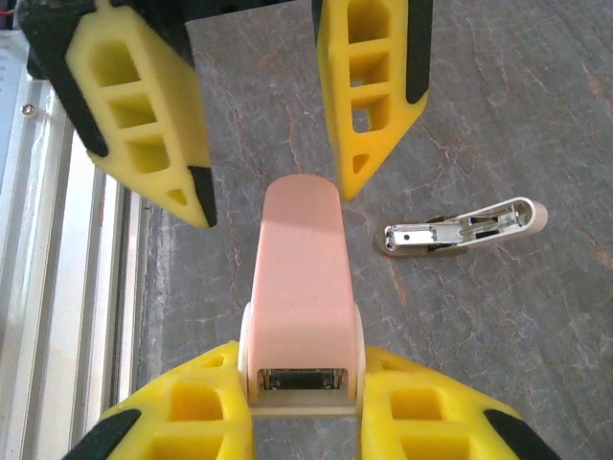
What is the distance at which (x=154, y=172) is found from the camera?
0.110m

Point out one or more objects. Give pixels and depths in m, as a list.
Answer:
- stapler (299, 268): 0.086 m

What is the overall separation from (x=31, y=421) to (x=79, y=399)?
3.1 centimetres

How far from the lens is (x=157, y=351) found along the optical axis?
260mm

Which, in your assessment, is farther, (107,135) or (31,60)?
(31,60)

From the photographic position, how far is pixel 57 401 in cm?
24.7

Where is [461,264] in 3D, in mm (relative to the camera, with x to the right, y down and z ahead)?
(116, 29, 288)

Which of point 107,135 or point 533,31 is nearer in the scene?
point 107,135

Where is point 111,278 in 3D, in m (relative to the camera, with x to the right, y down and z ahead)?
(-0.145, 0.038, 0.272)

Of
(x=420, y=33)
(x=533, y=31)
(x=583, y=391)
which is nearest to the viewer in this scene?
(x=420, y=33)

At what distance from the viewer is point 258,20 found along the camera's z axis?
1.136 ft

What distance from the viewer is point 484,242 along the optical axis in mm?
257

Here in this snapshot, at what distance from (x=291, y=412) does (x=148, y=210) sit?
0.260m

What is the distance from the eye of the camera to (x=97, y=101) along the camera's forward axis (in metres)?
0.096

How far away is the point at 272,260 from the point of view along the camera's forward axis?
88 millimetres

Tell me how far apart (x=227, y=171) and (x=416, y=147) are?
0.158m

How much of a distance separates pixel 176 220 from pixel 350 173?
8.22 inches

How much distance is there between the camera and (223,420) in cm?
6.1
